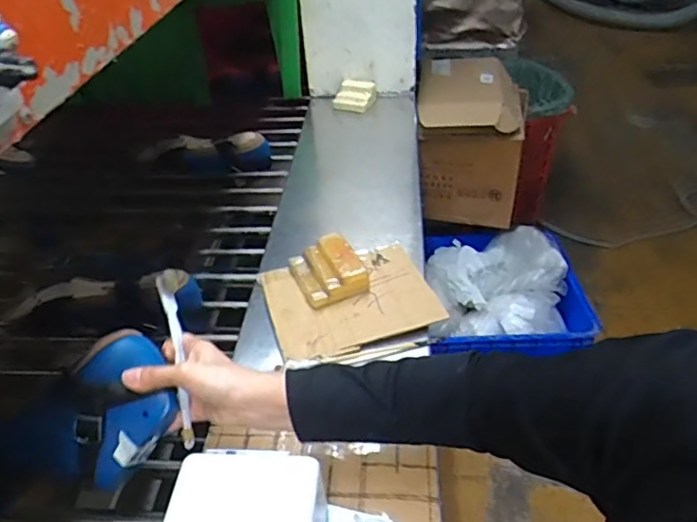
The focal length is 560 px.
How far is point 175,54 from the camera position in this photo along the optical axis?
129.1 centimetres

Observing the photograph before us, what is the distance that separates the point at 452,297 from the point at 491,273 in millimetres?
128

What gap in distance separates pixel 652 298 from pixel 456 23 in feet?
4.351

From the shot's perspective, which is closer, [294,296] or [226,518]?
[226,518]

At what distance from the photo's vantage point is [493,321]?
1407mm

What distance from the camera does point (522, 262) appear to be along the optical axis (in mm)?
1520

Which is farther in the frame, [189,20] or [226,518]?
[189,20]

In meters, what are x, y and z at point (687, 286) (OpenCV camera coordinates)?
(1.201, 0.089, 1.984)

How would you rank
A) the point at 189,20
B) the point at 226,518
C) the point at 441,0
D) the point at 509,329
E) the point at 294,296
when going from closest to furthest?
the point at 226,518 → the point at 294,296 → the point at 189,20 → the point at 509,329 → the point at 441,0

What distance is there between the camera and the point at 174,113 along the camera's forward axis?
137.0 cm

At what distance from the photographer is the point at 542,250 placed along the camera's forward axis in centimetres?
153.9

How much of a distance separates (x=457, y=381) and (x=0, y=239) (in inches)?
37.91

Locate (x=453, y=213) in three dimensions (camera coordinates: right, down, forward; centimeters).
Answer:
(29.3, -13.4, 156.0)

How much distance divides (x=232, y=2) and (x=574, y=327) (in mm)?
1123

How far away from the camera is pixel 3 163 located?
1171 millimetres

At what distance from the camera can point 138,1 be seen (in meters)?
0.472

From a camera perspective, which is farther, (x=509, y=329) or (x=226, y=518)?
(x=509, y=329)

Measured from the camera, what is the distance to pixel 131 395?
493mm

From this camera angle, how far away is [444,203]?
5.048 ft

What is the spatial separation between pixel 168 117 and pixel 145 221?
15.76 inches

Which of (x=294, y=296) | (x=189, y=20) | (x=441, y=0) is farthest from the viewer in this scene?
(x=441, y=0)

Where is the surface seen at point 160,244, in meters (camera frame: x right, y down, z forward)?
(-0.372, -0.033, 1.111)

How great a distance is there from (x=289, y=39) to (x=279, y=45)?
0.121ft
